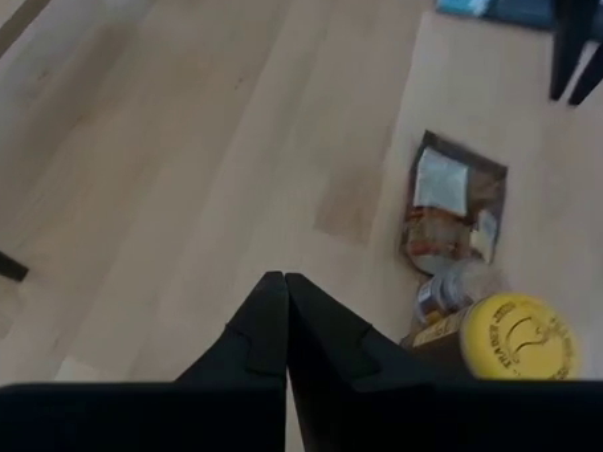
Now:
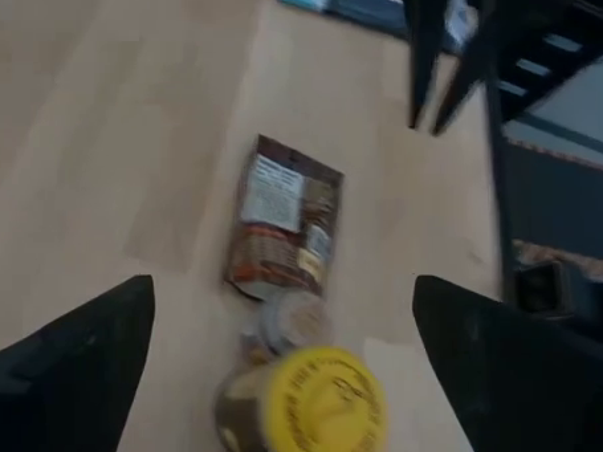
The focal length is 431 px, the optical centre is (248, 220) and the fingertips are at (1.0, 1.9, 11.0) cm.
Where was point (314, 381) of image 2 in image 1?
[512, 318]
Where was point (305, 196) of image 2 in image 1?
[471, 185]
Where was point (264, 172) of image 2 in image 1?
[433, 164]
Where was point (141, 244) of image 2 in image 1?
[328, 221]
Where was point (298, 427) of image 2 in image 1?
[502, 350]
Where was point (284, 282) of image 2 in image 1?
[455, 256]
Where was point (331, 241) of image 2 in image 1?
[497, 224]
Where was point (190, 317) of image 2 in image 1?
[370, 282]
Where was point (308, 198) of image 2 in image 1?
[474, 186]
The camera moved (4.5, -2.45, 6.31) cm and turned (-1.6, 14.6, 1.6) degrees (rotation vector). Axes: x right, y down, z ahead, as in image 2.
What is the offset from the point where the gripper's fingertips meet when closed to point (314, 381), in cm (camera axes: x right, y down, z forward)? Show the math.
Same point in image 1: (512, 318)
Lens distortion: small
Without the rotation = (512, 318) rotated by (1.6, -14.6, -1.6) degrees = (380, 290)
Disparity in y = 290 - 381 = -91 px
Pixels from centre = 290 - 220 = 70 px
Depth = (focal length * move down - pixels from centre * move ahead) / disparity = (431 * (-2.45) - 70 * 6.31) / (-91) = (-1055.95 - 441.7) / (-91) = -1497.65 / (-91) = 16.5 cm
Right of the camera = (x - centre x) * depth / focal length = (314 - 248) * 16.5 / 431 = 2.5 cm
Down from the camera = (y - centre y) * depth / focal length = (381 - 220) * 16.5 / 431 = 6.2 cm
Offset = (right, down, depth) - fingertips = (2.5, 6.2, 16.5) - (1.0, 1.9, 11.0) = (1.5, 4.3, 5.5) cm
Is that point where the fingertips would close? no
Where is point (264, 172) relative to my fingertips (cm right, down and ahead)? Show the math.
Same point in image 1: (433, 164)
Lens distortion: small
Without the rotation = (433, 164) rotated by (1.6, -14.6, -1.6) degrees = (312, 153)
Disparity in x = 312 - 264 = 48 px
Pixels from centre = 312 - 248 = 64 px
Depth = (focal length * move right - pixels from centre * move ahead) / disparity = (431 * 4.5 - 64 * 6.31) / 48 = (1939.5 - 403.84) / 48 = 1535.66 / 48 = 32.0 cm
Right of the camera = (x - centre x) * depth / focal length = (264 - 248) * 32.0 / 431 = 1.2 cm
Down from the camera = (y - centre y) * depth / focal length = (172 - 220) * 32.0 / 431 = -3.6 cm
Offset = (right, down, depth) - fingertips = (1.2, -3.6, 32.0) - (1.0, 1.9, 11.0) = (0.2, -5.5, 21.0) cm
Is that point where the fingertips would close? no
